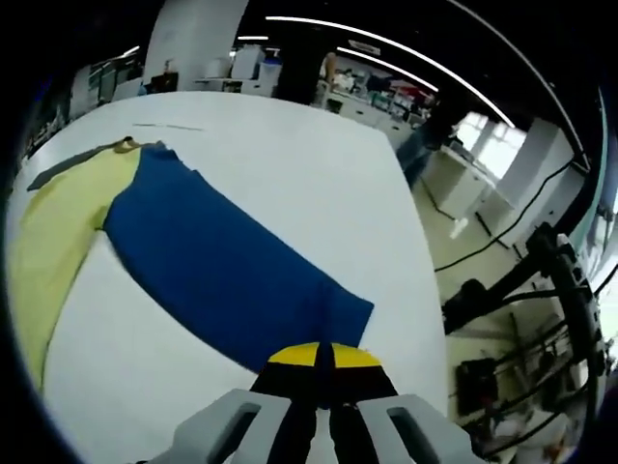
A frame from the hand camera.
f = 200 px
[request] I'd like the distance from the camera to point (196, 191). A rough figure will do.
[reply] Roughly 0.19 m from the viewpoint.
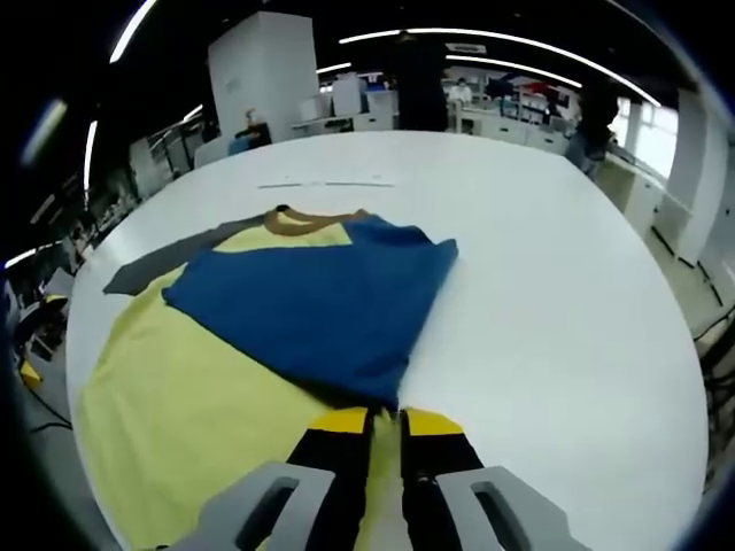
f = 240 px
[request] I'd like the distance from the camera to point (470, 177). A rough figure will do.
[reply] Roughly 0.34 m from the viewpoint.
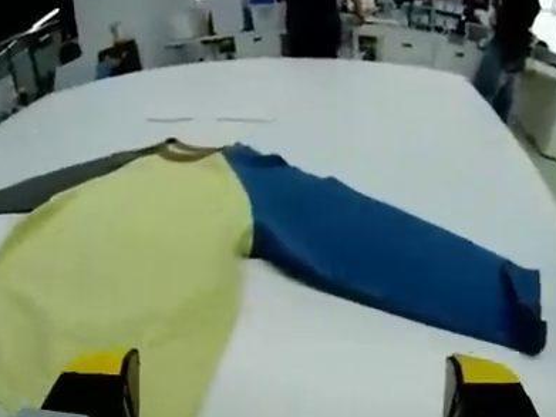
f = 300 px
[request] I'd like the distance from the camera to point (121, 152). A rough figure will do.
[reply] Roughly 0.46 m from the viewpoint.
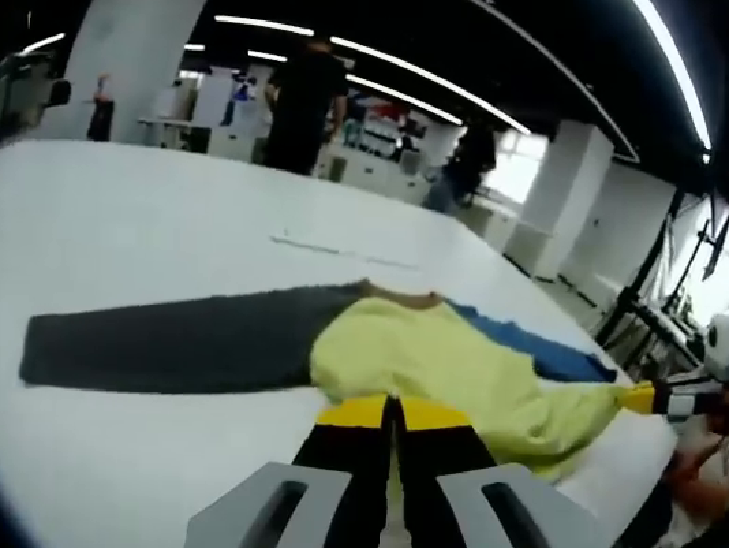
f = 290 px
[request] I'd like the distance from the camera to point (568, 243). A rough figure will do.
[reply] Roughly 3.94 m from the viewpoint.
